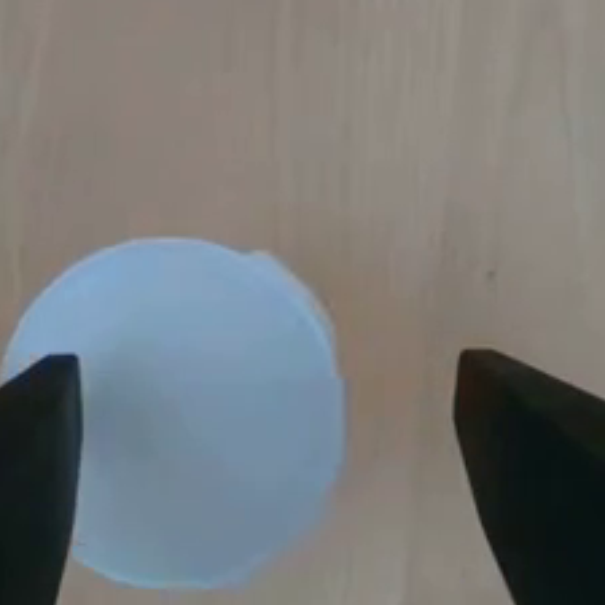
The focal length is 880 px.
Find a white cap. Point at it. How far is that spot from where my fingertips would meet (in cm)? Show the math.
Where the fingertips would meet: pixel (286, 402), depth: about 10.9 cm
White cap: pixel (197, 332), depth: about 10.8 cm
Forward = object depth - fingertip depth = 10.8 - 10.9 = -0.1 cm
Right of the fingertips: about -1.1 cm
Down from the fingertips: about -0.9 cm
Total distance = sqrt(forward^2 + right^2 + down^2) = sqrt((-0.1)^2 + (-1.1)^2 + (-0.9)^2) = 1.4 cm
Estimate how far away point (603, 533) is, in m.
0.08
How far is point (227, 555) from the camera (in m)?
0.11
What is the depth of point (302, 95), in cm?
17.5
